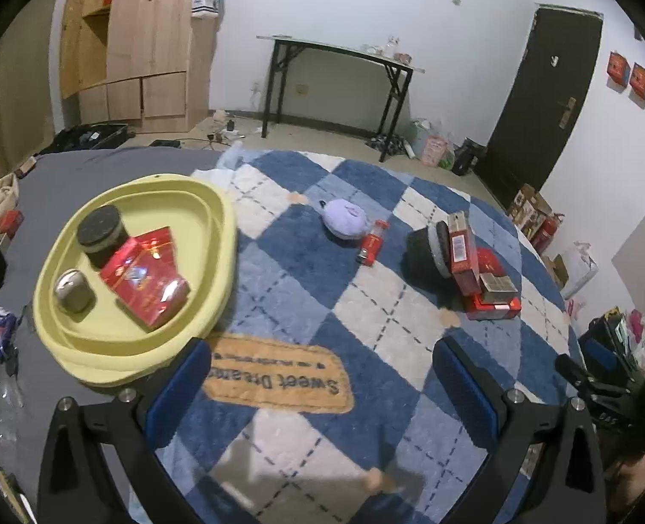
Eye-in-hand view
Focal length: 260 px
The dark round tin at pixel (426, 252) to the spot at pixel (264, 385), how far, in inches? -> They're about 8.6 in apart.
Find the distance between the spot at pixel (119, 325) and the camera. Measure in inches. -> Somewhere near 8.2 in.
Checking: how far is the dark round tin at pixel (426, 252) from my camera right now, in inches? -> Close to 11.1 in.
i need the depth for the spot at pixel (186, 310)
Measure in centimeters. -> Roughly 20.6 cm from the viewpoint.
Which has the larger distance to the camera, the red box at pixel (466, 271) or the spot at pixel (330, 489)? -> The red box at pixel (466, 271), it's more distant.
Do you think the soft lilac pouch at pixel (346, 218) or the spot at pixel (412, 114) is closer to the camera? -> The soft lilac pouch at pixel (346, 218), I think.
